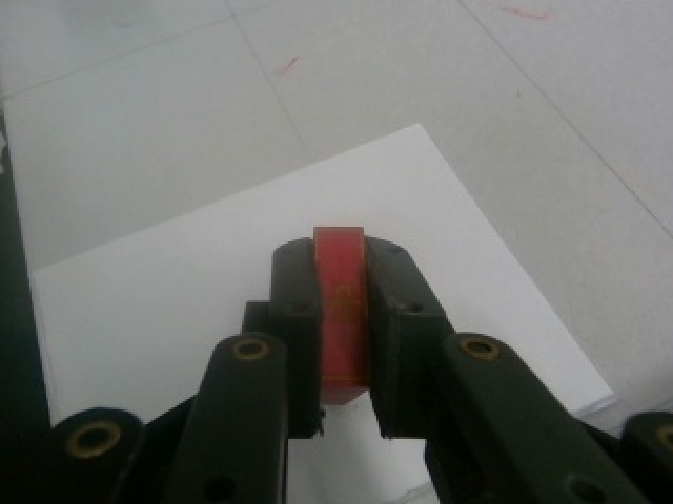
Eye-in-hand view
The depth at pixel [139, 393] is 5 inches.
The depth at pixel [341, 452] is 5 inches.
The depth at pixel [120, 95] is 7 inches.
The depth at pixel [482, 274] is 6 inches.
The depth at pixel [430, 360] is 3 inches.
The depth at pixel [141, 227] is 6 inches.
From the viewpoint of this photo, pixel [608, 190] is 6 inches away.
